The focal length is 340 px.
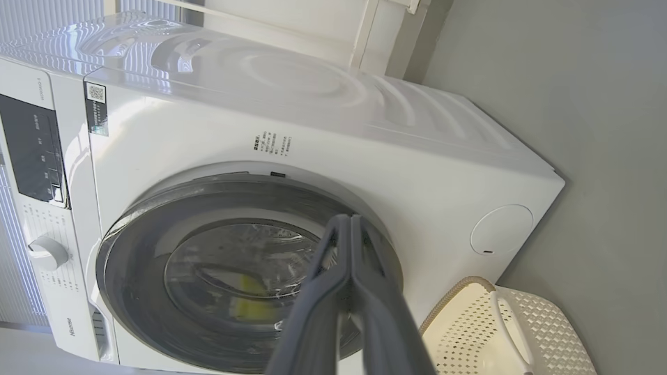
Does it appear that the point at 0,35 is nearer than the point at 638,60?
No

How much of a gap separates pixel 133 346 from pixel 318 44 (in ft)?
3.18

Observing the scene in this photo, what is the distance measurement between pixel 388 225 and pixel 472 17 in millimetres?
720

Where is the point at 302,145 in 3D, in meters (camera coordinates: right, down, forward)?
(-0.039, -0.054, 0.437)

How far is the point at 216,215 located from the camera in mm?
453

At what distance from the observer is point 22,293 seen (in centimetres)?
171.4

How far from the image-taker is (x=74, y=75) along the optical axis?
0.37 meters

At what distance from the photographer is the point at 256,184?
41.6 cm

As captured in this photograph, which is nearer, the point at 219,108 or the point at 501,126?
the point at 219,108

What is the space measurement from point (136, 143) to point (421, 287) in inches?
19.50

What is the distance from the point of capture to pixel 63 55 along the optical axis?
1.334ft

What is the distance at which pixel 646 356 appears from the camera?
37.7cm

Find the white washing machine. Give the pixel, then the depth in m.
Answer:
[327,121], 0.451 m

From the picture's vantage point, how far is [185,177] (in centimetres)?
43.5

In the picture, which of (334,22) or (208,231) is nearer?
(208,231)

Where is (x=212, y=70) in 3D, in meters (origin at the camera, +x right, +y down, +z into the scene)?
(-0.178, -0.171, 0.492)

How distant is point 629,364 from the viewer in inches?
15.52

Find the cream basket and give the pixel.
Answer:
(521, 359)

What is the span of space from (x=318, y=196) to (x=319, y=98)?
17.2 cm
